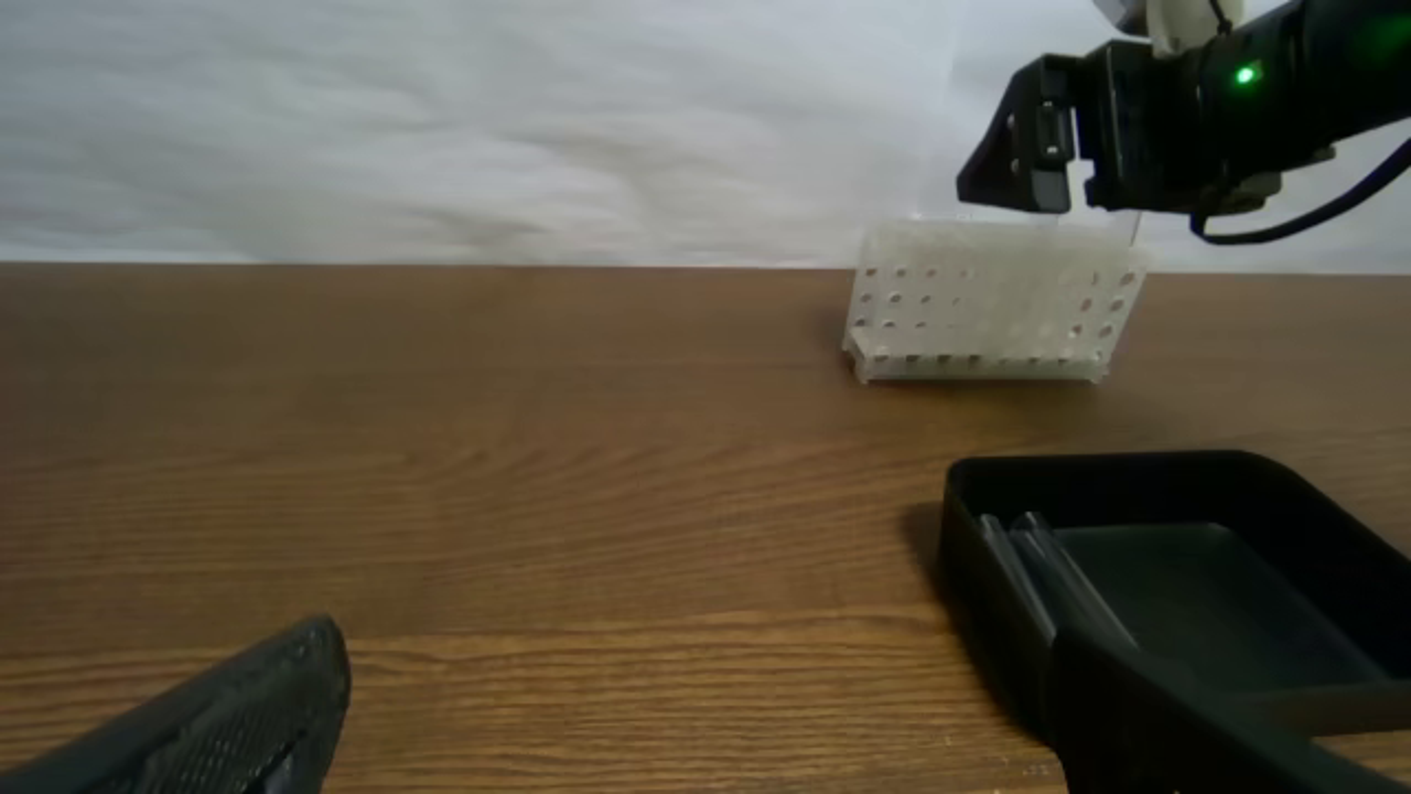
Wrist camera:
How wide do my fingers need to spread to hold the white perforated rack? Answer: For the white perforated rack, the width is 4.1 in.
longest dimension the white perforated rack Answer: The true length of the white perforated rack, not its pixel size, is 7.5 in.
How far does the white perforated rack lie from the point of view of this shot? Answer: The white perforated rack appears at a camera distance of 18.0 in.
